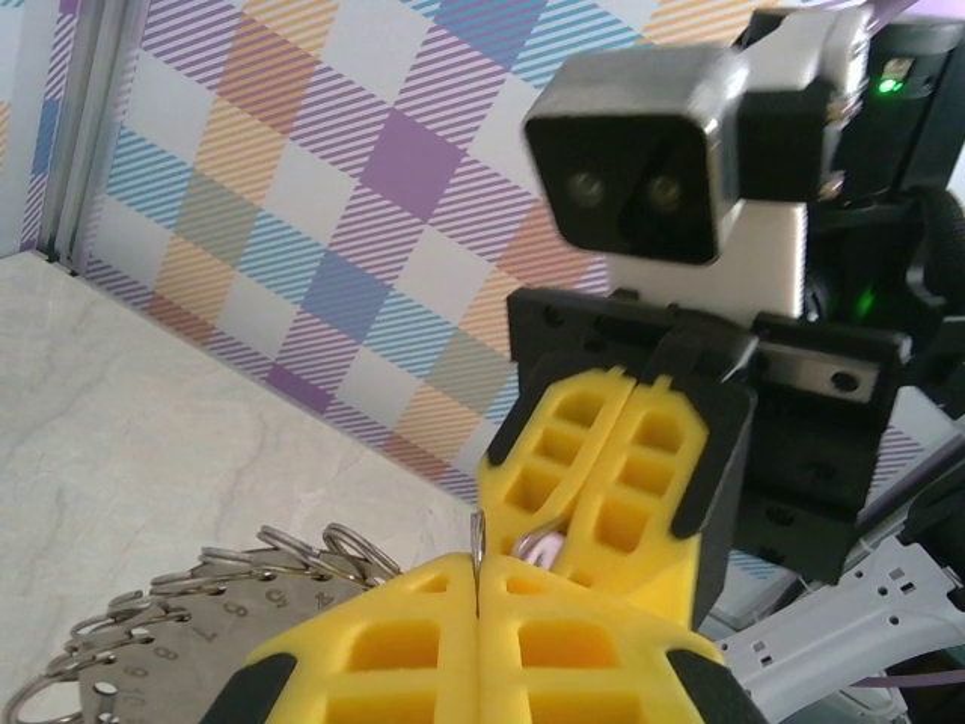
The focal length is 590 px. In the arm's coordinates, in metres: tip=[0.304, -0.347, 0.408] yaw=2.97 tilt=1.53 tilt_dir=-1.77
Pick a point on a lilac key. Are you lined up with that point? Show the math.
Lilac key: at (540, 546)
Where the gripper would land if lowered straight down: below the picture
Gap right in the picture ≈ 0.015 m
Gap up in the picture ≈ 0.018 m
Picture right, in the arm's axes = (cos(yaw), sin(yaw)) = (cos(2.97), sin(2.97)) = (-0.985, 0.171)
Picture up, in the arm's axes = (-sin(yaw), cos(yaw)) = (-0.171, -0.985)
Move = gap right × picture right + gap up × picture up = 0.015 × (-0.985, 0.171) + 0.018 × (-0.171, -0.985) = (-0.018, -0.015) m
Target = tip + move = (0.304, -0.347) + (-0.018, -0.015) = (0.286, -0.362) m
Distance to move = √((-0.018)² + (-0.015)²) = 0.023 m
Lined up (within 0.02 m)? 0.023 ≥ 0.02, so no
